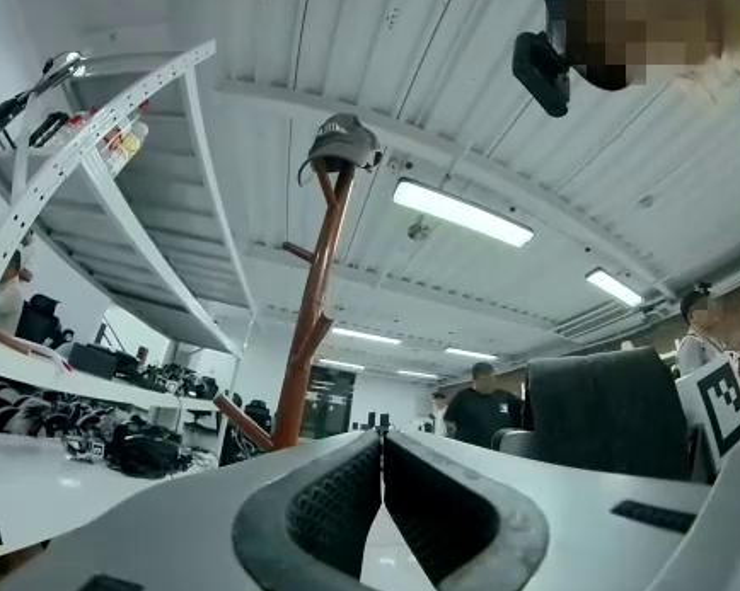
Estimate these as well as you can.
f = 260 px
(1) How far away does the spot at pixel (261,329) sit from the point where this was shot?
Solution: 5.34 m
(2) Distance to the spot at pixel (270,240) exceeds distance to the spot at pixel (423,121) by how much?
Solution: 1.39 m
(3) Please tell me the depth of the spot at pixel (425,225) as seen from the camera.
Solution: 2.00 m
